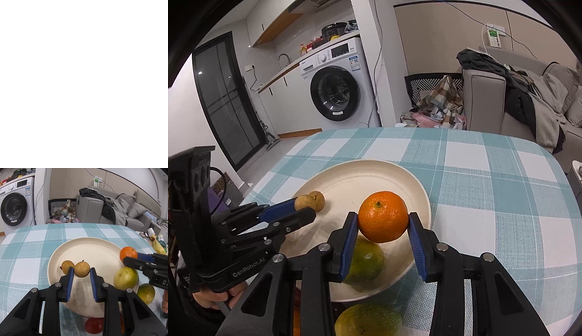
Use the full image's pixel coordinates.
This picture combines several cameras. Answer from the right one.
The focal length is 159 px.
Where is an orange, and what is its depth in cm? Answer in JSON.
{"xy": [382, 216], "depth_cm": 10.6}
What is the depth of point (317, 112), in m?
1.40
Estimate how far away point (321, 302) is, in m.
0.04
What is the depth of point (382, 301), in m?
0.12
